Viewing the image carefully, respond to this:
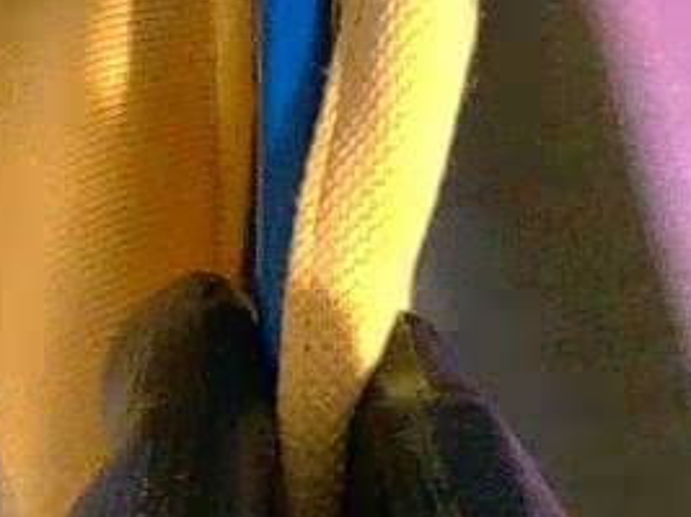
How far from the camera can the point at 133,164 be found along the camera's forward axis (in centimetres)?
10.6

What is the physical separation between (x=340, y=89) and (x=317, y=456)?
0.026 metres

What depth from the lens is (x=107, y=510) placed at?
0.063m

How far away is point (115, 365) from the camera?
82mm

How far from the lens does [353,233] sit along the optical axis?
0.243 feet

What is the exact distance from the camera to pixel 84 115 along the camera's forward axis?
109 mm

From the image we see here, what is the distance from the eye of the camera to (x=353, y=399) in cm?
7.4

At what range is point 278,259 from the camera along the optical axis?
0.077 meters

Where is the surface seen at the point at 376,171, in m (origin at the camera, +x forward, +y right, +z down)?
(0.074, 0.002, -0.006)

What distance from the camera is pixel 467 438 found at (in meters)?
0.069

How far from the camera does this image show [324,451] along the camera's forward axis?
7.4 cm

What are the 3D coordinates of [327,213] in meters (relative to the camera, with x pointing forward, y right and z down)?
(0.074, -0.001, -0.003)

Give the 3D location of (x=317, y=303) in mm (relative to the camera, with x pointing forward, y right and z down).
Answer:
(74, -2, 3)
